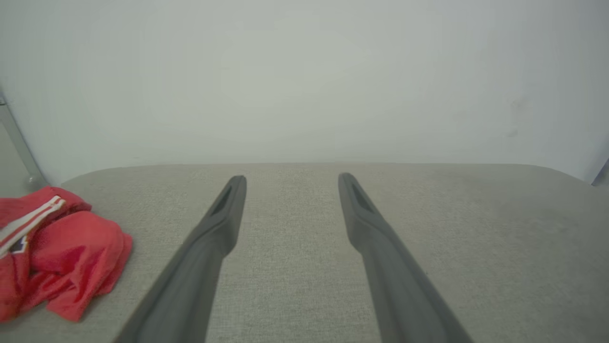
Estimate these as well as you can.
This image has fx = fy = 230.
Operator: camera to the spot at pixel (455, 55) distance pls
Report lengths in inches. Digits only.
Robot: 23.3
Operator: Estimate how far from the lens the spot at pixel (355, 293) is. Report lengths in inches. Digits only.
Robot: 8.7
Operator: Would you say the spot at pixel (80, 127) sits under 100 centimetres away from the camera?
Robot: yes
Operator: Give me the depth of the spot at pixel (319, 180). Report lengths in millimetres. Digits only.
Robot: 406
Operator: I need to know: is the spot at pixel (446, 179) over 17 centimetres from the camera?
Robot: yes
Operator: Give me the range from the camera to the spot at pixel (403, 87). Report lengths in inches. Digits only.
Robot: 24.1
